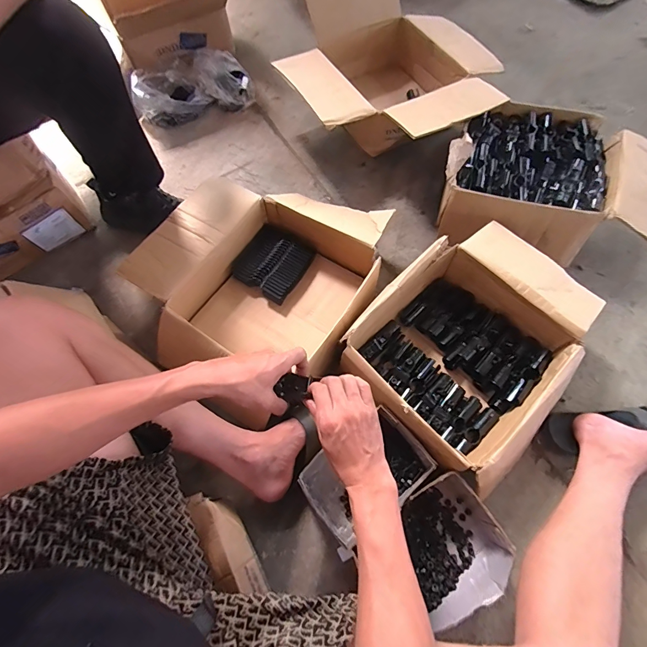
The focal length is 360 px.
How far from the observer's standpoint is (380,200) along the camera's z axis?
0.919 m

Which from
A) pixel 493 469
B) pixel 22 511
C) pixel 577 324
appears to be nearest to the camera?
pixel 22 511

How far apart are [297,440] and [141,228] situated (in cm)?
64.4

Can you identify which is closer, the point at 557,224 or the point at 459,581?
the point at 459,581

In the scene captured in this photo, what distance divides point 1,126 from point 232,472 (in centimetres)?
72.2

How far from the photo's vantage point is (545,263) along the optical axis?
0.715 metres

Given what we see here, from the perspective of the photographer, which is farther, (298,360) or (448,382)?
(448,382)

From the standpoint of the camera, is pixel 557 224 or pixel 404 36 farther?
pixel 404 36

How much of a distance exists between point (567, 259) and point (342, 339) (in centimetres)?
55.4

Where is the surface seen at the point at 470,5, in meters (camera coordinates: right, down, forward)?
(0.516, -1.118, 1.282)

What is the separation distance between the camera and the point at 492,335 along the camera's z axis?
2.311ft

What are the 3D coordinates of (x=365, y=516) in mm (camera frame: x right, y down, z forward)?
(46, 210, 398)

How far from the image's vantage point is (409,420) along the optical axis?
58.6 cm

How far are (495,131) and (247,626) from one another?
3.366 ft

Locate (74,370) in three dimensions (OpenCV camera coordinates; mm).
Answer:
(-315, 60, 462)

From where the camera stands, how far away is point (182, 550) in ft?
1.527

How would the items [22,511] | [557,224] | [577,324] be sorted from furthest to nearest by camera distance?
[557,224] > [577,324] > [22,511]

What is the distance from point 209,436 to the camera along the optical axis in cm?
56.8

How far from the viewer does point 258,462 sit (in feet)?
1.956

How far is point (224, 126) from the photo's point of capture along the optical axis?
108.4 centimetres

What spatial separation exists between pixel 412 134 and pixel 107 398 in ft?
2.545

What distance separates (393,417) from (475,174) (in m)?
0.566

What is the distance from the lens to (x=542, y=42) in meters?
1.155
